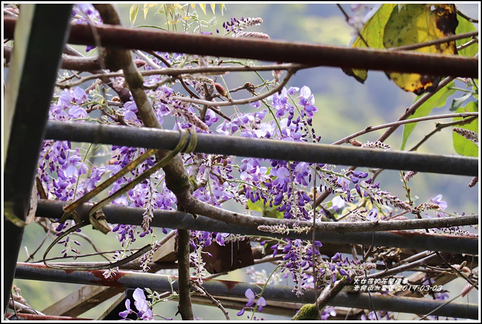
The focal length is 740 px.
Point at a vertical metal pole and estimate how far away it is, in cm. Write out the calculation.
Pixel: (28, 115)
Endpoints: (4, 312), (43, 6)
Size in the image = sqrt((43 - 4)^2 + (312 - 6)^2) = 308 px
Actual size ≈ 55.8 cm
Depth = focal length * actual size / size in the image = 740 * 55.8 / 308 = 134.1 cm
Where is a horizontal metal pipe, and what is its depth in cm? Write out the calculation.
Pixel: (269, 51)
Endpoints: (3, 25), (477, 69)
Size in the image = sqrt((477 - 3)^2 + (69 - 25)^2) = 476 px
Actual size ≈ 83.8 cm
Depth = focal length * actual size / size in the image = 740 * 83.8 / 476 = 130.3 cm
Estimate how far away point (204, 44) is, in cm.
129.7
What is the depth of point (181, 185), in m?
1.949
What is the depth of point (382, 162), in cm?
153.7
